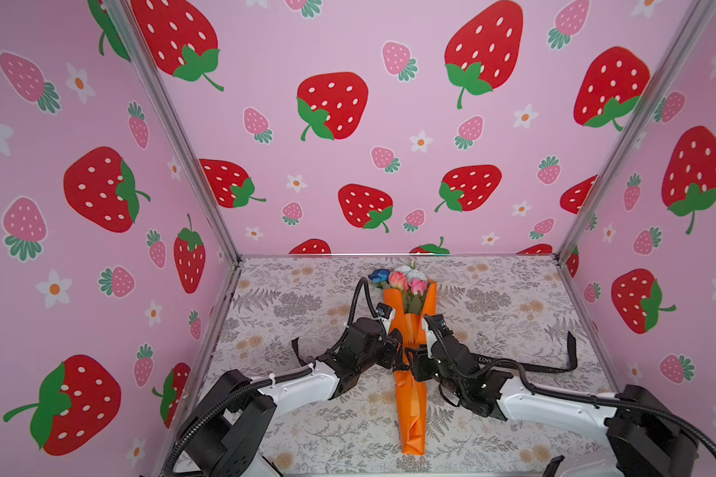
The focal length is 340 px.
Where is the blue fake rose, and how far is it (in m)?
(381, 274), 1.119 m
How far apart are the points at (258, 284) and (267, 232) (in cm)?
18.8
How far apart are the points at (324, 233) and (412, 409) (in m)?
0.67
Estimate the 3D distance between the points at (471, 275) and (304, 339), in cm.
60.4
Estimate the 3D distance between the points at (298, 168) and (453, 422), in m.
0.83
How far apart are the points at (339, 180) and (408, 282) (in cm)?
38.0
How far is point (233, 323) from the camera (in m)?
1.07
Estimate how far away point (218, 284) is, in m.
1.21
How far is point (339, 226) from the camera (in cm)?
117.8
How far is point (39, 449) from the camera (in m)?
0.56
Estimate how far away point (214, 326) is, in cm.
110.6
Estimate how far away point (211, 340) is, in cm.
107.3
